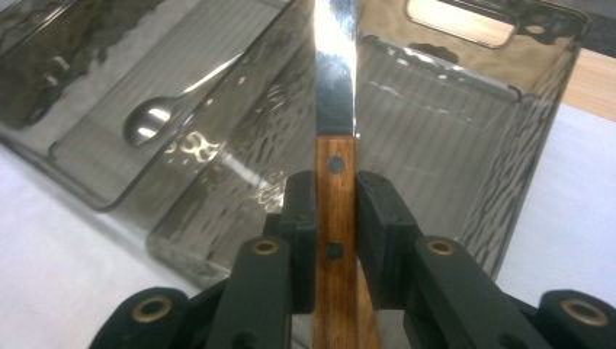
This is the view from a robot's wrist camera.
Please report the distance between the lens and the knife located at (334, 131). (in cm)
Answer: 9.0
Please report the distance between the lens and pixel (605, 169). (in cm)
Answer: 24.4
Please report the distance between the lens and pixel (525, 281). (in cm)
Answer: 21.4
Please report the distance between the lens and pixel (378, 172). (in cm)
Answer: 24.8
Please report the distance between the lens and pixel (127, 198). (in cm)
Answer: 17.3
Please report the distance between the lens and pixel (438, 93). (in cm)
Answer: 27.5
